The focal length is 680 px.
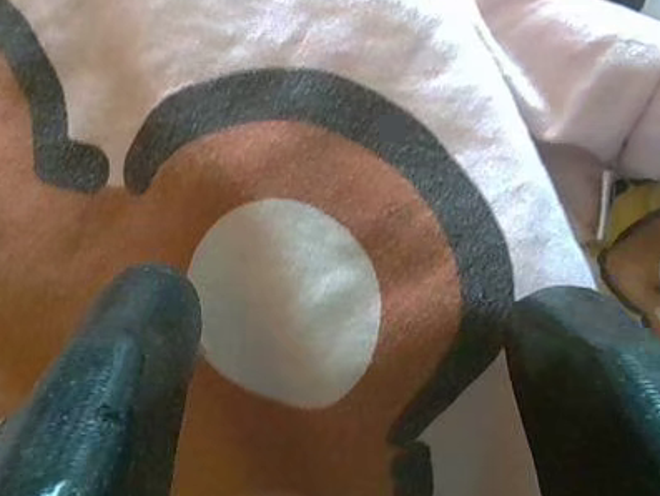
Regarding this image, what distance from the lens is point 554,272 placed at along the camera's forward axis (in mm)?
128

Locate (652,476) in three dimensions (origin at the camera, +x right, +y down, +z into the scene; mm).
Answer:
(30, 21, 63)

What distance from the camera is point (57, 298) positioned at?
0.137 metres

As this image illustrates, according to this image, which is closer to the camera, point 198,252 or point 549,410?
point 549,410

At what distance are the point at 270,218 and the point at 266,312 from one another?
1.8cm

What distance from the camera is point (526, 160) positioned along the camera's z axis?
13.3cm

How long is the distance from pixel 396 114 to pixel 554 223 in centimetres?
3.7

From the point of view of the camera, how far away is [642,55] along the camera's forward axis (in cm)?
16.8

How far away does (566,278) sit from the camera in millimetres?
128

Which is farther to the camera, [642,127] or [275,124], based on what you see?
[642,127]

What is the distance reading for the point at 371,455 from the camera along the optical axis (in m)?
0.136

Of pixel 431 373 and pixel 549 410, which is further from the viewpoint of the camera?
pixel 431 373

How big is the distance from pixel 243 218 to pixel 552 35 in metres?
0.102

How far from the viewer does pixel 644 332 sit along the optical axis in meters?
0.081

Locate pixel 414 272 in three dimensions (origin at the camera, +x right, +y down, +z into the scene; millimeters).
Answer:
(15, 5, 126)

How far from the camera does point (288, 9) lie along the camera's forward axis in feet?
0.420

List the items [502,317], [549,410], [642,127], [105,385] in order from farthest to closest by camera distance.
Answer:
1. [642,127]
2. [502,317]
3. [549,410]
4. [105,385]

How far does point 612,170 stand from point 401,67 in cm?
7.6

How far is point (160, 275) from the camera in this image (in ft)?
0.338

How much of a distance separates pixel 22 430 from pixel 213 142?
7.6cm

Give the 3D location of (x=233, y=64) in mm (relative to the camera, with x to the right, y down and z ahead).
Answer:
(-18, -34, 127)

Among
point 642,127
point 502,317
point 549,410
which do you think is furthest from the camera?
point 642,127

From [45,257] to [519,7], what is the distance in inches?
5.33
